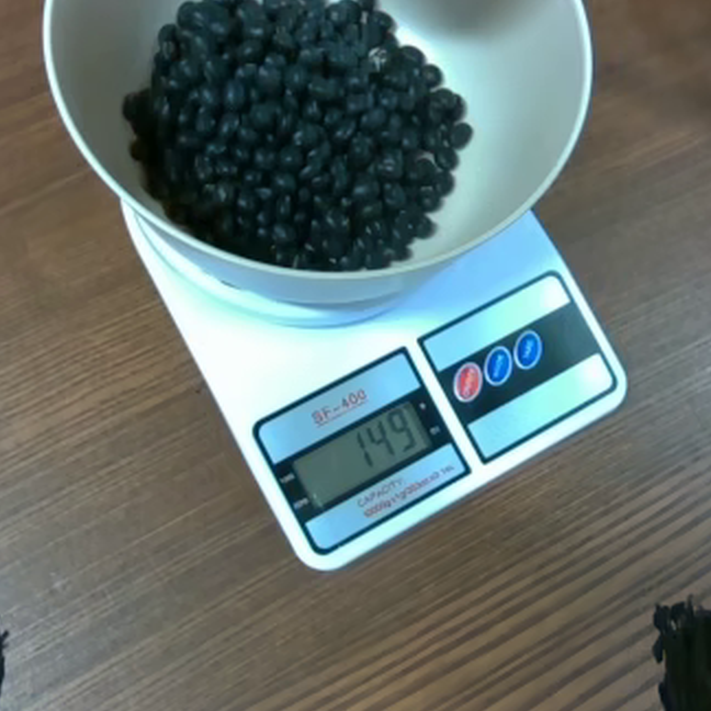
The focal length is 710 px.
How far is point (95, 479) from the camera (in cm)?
27.8
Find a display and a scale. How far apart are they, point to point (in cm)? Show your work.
Display: pixel (387, 439), depth ≈ 27.3 cm
Scale: pixel (393, 398), depth ≈ 27.6 cm
Gap across the image ≈ 1.6 cm
Depth gap = 27.6 - 27.3 = 0.3 cm
Straight-line distance = √(gap across the image² + depth gap²) = √(1.6² + 0.3²) = 1.6 cm
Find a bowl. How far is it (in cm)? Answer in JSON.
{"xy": [505, 38], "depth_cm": 26.2}
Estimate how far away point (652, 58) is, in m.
0.35
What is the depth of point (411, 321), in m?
0.28
